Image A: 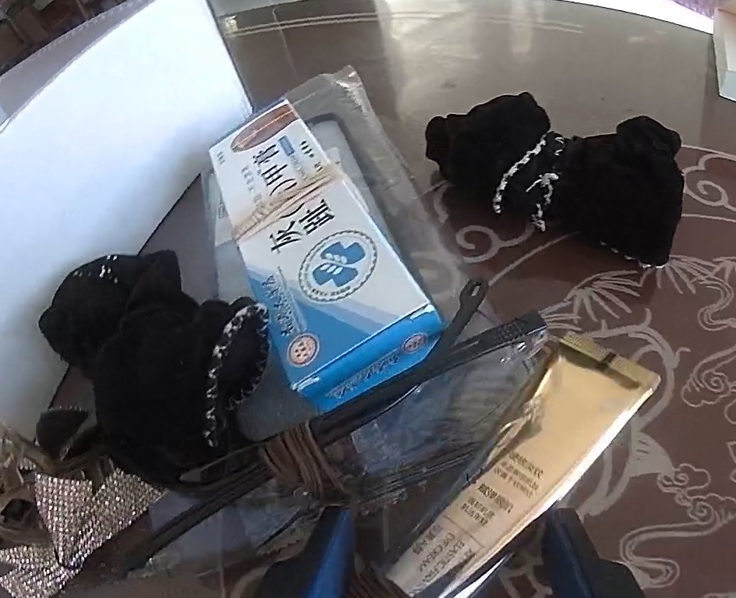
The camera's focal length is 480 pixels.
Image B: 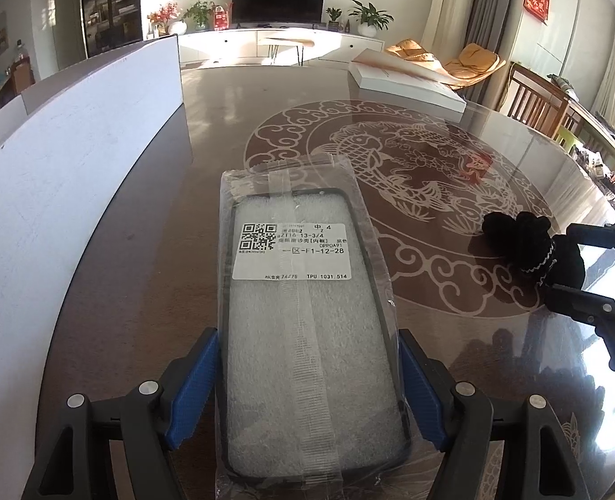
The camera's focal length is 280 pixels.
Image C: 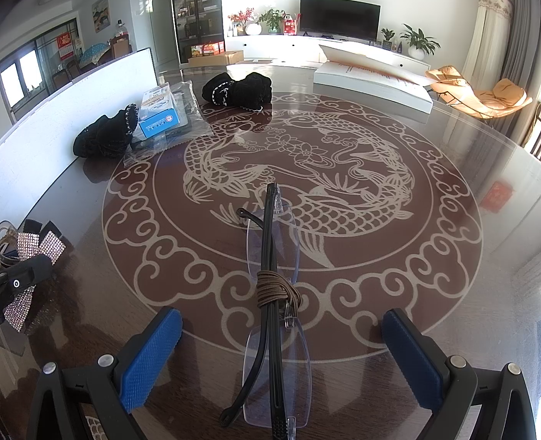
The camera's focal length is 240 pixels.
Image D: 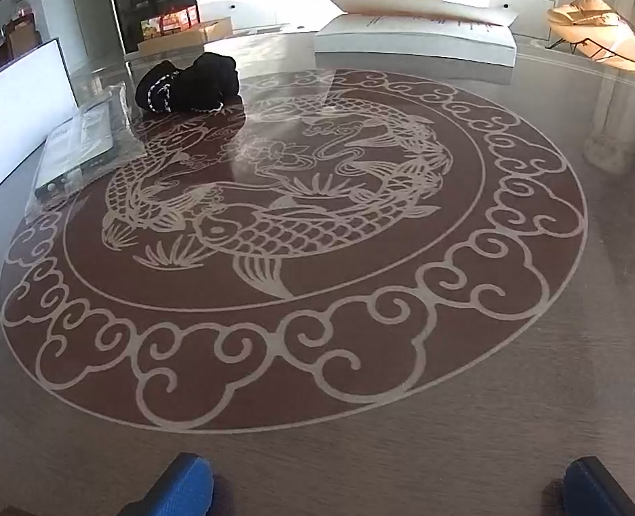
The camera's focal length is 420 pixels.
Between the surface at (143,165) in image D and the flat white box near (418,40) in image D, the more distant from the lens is the flat white box near (418,40) in image D.
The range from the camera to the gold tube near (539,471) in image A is 4.0 inches.
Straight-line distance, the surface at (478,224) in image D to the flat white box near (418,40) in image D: 11.4 inches.
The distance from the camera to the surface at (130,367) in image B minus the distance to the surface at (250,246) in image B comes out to -1.6 inches.
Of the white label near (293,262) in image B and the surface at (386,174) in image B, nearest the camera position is the white label near (293,262) in image B.
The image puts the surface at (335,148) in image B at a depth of 9.8 inches.
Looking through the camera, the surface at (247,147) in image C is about 8.4 inches away.
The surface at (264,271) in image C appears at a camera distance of 3.9 inches.
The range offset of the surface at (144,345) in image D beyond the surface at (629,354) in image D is 1.2 inches.
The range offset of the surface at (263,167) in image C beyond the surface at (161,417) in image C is 4.6 inches.
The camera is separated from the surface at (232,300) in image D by 6.4 inches.
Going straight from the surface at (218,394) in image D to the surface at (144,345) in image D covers 1.6 inches.
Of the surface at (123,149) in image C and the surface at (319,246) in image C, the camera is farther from the surface at (123,149) in image C.
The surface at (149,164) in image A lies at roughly 8.7 inches from the camera.
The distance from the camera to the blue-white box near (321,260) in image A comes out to 5.4 inches.
